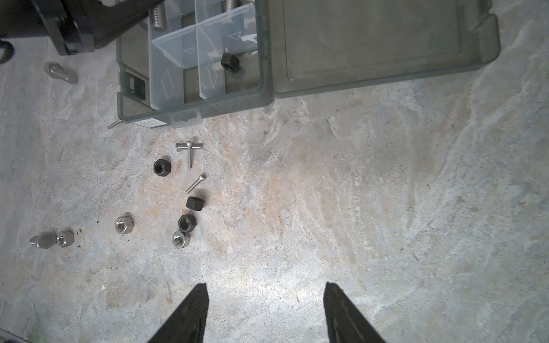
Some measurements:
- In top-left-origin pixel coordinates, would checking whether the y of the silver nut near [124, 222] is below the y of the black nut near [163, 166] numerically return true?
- No
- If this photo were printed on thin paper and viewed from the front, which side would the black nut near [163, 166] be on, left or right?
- Left
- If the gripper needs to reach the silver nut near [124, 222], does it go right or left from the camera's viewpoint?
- Left
